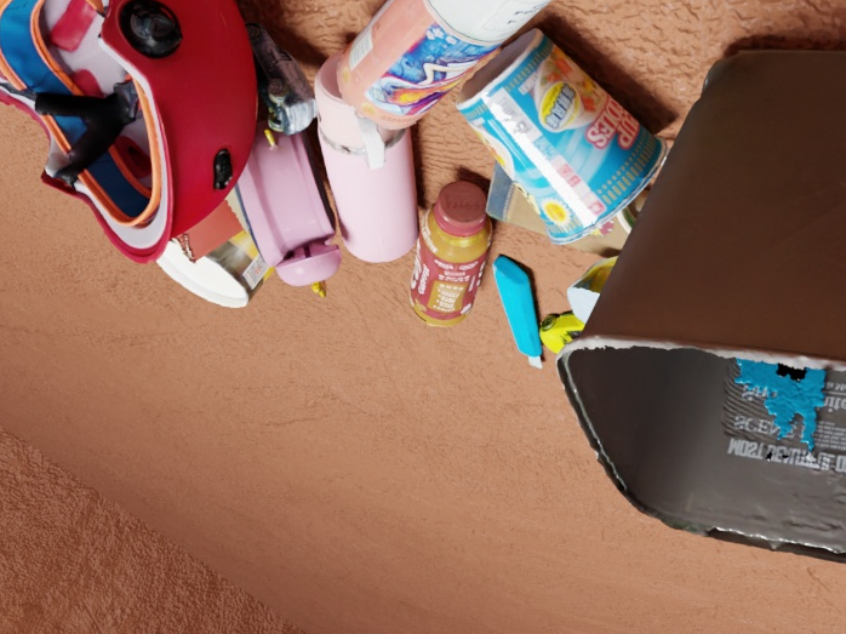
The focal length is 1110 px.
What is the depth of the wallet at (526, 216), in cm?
80.8
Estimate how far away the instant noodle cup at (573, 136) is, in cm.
69.6
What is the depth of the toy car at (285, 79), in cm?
80.3
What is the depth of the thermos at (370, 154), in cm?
82.9
